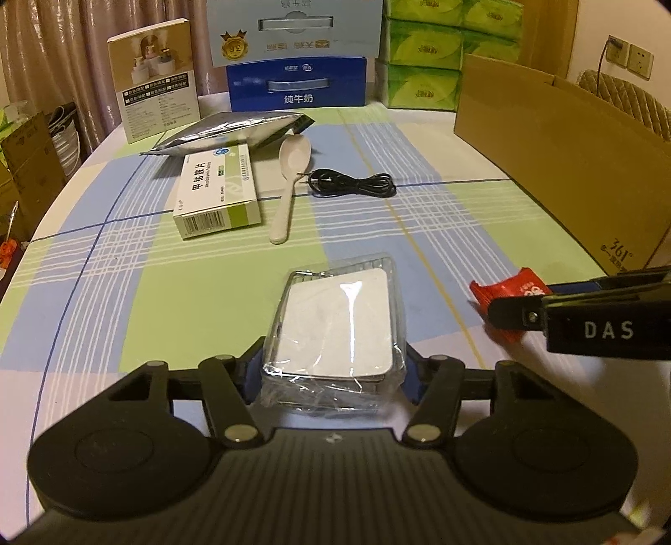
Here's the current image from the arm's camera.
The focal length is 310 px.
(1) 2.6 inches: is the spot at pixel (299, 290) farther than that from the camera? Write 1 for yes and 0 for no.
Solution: 1
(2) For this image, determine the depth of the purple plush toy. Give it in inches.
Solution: I can't see the purple plush toy here.
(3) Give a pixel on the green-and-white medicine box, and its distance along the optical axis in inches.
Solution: (217, 195), 9.6 inches
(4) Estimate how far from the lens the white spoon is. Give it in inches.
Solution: Relative to the camera, the white spoon sits at a depth of 11.7 inches.
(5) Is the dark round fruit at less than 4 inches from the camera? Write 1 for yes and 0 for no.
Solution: The camera can't see the dark round fruit from here.
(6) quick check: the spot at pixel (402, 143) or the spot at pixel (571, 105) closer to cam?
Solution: For the spot at pixel (402, 143) versus the spot at pixel (571, 105), closer to the camera is the spot at pixel (571, 105).
